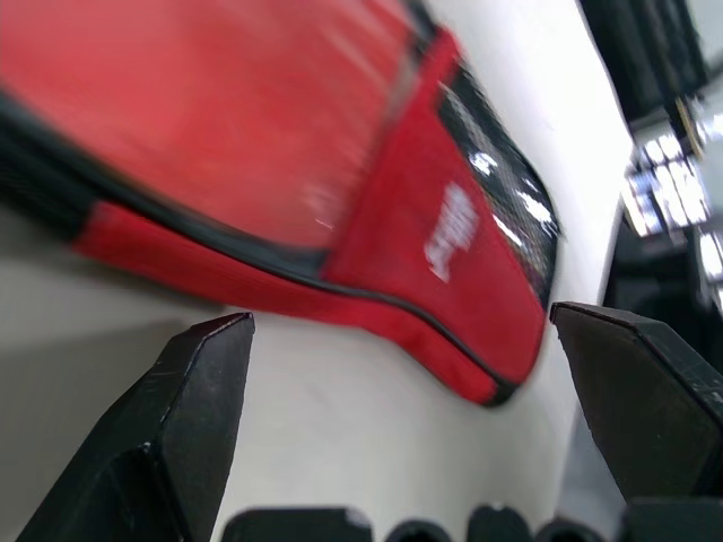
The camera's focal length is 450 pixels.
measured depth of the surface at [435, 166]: 0.16 metres
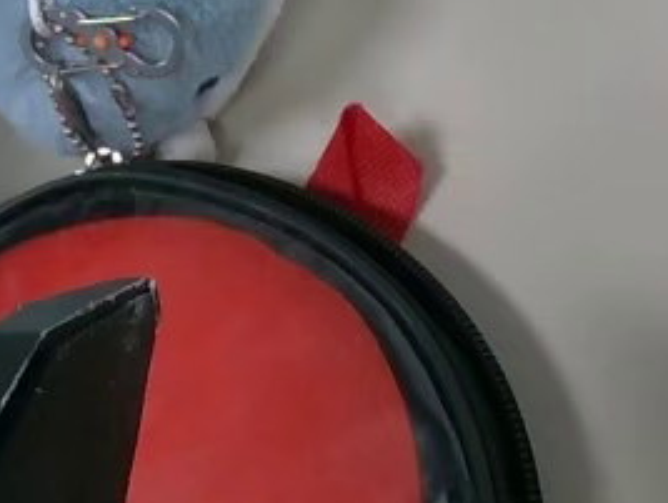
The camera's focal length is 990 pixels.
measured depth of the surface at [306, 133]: 0.21 metres
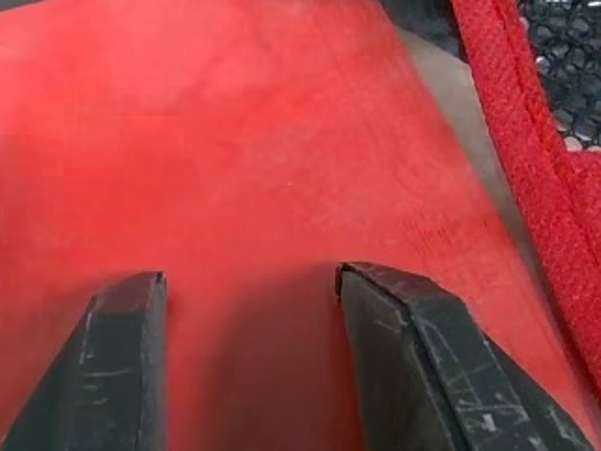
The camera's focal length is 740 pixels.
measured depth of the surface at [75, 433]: 0.07 metres
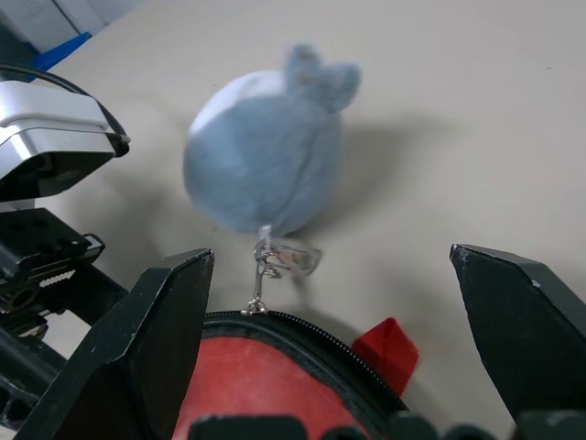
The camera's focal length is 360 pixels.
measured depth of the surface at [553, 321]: 0.06 metres
